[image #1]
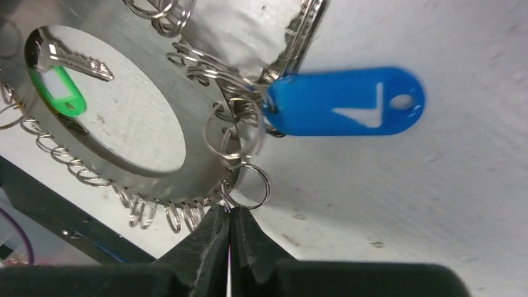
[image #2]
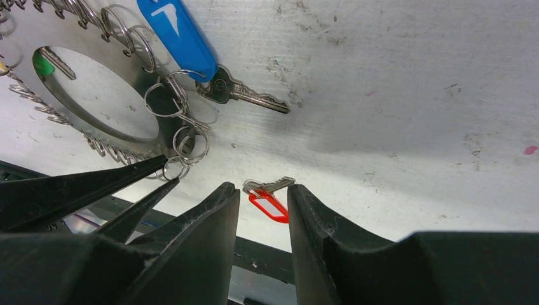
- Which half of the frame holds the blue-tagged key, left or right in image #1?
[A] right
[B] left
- A
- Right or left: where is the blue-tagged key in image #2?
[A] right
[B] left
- B
